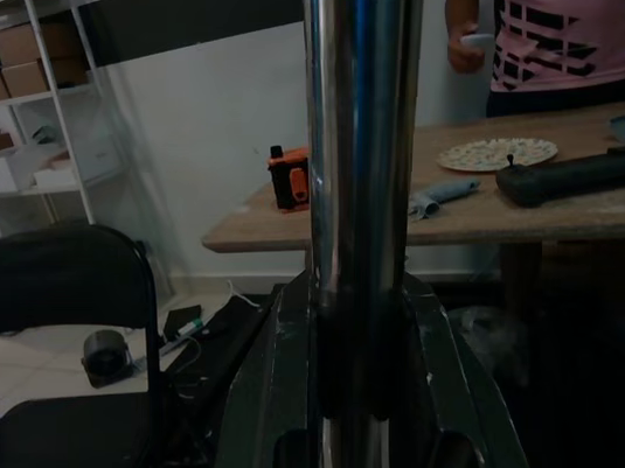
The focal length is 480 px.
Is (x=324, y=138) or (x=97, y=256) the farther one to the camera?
(x=97, y=256)

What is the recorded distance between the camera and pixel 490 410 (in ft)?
0.220

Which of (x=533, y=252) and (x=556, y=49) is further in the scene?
(x=533, y=252)

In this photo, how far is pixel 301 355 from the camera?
0.238ft

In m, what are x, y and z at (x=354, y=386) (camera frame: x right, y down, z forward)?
(0.007, 0.027, 0.084)

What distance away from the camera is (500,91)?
1026 mm

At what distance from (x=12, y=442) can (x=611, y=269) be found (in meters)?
1.380

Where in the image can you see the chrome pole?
(362, 123)

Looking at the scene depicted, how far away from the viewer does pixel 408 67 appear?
6.8 centimetres

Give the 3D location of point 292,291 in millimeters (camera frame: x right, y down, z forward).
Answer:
(-4, 11, 89)

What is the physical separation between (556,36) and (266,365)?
41.17 inches

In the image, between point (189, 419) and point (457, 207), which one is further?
point (189, 419)

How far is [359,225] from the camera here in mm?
74

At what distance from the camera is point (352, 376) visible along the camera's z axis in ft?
0.273

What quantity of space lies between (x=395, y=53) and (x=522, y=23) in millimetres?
1041

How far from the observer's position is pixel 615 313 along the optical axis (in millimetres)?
1203

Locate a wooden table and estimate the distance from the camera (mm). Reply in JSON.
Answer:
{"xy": [470, 215], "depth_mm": 555}

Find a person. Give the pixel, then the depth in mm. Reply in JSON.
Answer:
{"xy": [575, 18], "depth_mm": 874}

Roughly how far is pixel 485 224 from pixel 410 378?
484 millimetres

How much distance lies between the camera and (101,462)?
77.9 centimetres

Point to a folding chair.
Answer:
(51, 286)
